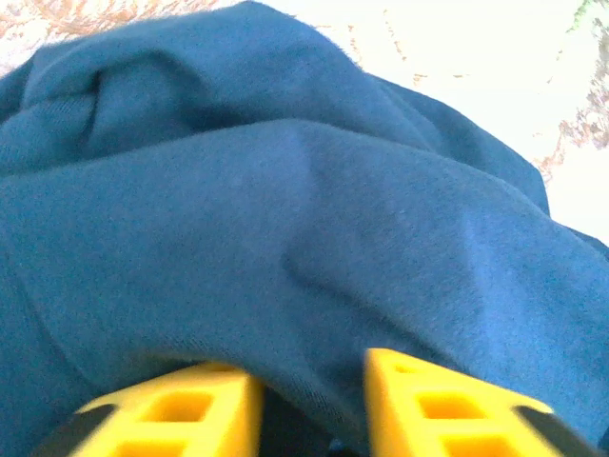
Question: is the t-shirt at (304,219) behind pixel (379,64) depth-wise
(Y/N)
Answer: N

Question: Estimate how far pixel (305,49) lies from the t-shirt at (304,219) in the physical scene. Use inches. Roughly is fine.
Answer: I'd say 3 in.

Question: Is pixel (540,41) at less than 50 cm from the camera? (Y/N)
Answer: Y

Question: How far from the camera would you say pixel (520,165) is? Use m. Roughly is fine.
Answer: Its depth is about 0.18 m.

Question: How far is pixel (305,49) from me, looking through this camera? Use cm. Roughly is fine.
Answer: Approximately 12 cm.

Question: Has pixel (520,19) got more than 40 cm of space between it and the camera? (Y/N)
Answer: N

